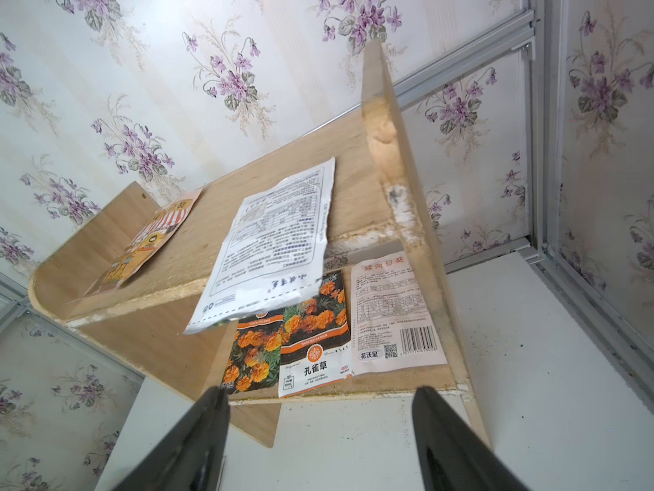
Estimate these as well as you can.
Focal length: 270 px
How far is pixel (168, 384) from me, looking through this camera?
roughly 387 millimeters
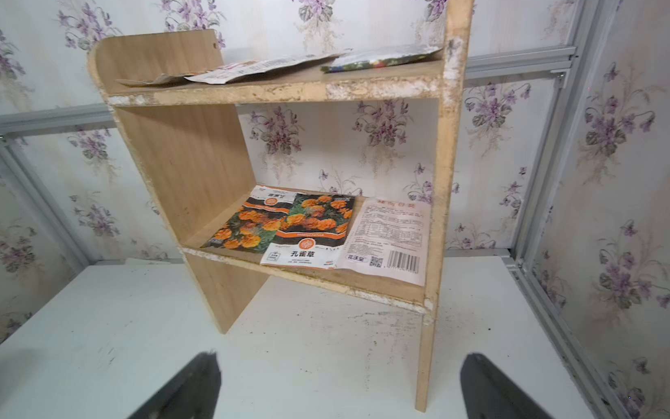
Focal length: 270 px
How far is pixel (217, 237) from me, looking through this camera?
roughly 425 millimeters
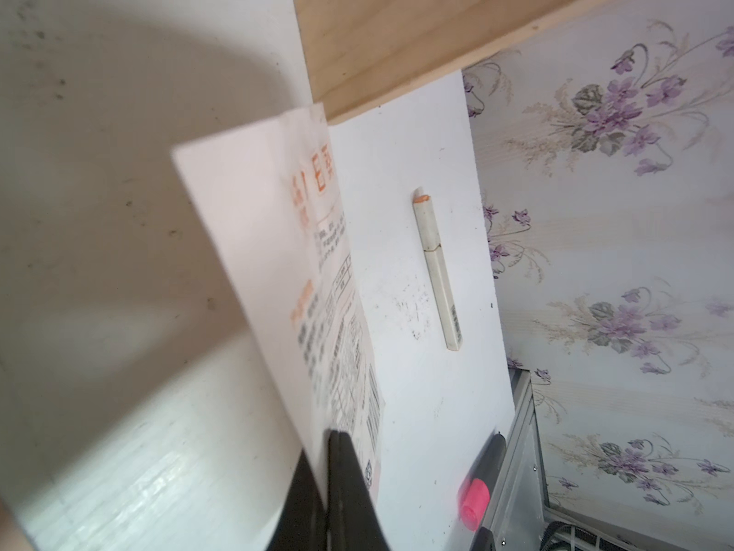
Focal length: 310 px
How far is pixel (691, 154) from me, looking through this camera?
roughly 325 millimeters
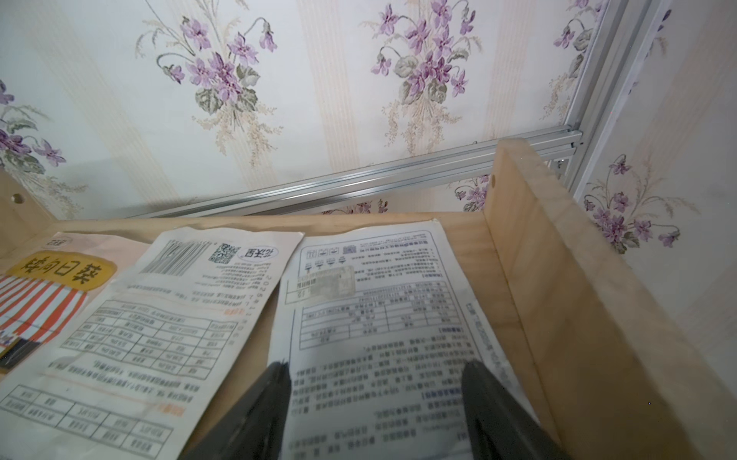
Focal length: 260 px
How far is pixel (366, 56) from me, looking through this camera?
roughly 283 millimeters
